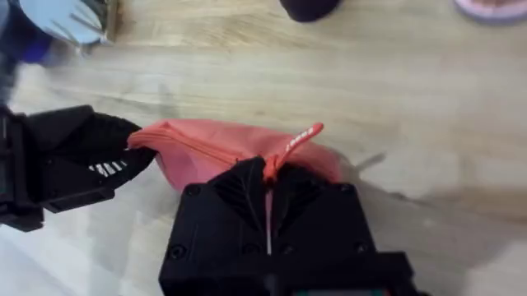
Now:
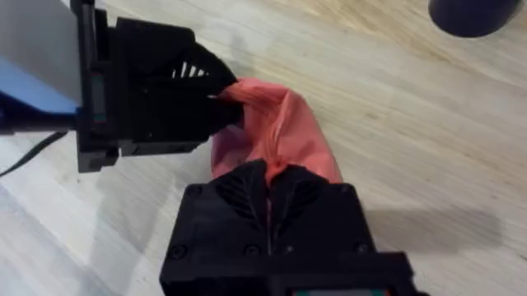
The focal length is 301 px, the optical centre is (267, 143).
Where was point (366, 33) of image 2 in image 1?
[245, 46]
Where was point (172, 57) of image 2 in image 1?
[65, 124]
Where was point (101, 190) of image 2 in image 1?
[90, 236]
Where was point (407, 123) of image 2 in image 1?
[285, 109]
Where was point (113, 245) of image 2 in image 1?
[103, 276]
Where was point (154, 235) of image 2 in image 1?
[128, 260]
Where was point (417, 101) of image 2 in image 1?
[290, 88]
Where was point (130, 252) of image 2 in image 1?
[115, 279]
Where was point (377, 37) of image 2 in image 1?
[253, 46]
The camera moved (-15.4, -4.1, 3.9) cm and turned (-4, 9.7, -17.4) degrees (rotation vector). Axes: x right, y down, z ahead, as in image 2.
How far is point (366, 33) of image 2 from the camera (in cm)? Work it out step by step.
In image 1: (245, 46)
Lens distortion: small
Without the rotation = (245, 46) rotated by (4, -9.7, 17.4) degrees = (227, 10)
Disparity in x = 227 − 366 = -139 px
Pixels from centre = 227 − 267 = -40 px
Depth = (focal length × move right − pixels from centre × move ahead) / disparity = (301 × (-15.4) − (-40) × 3.9) / (-139) = (-4635.4 − (-156)) / (-139) = -4479.4 / (-139) = 32.2 cm
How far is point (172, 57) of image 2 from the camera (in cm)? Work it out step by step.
In image 1: (65, 124)
Lens distortion: small
Without the rotation = (65, 124) rotated by (4, -9.7, 17.4) degrees = (-1, 21)
Disparity in x = -1 − 172 = -173 px
Pixels from centre = -1 − 267 = -268 px
Depth = (focal length × move right − pixels from centre × move ahead) / disparity = (301 × (-15.4) − (-268) × 3.9) / (-173) = (-4635.4 − (-1045.2)) / (-173) = -3590.2 / (-173) = 20.8 cm
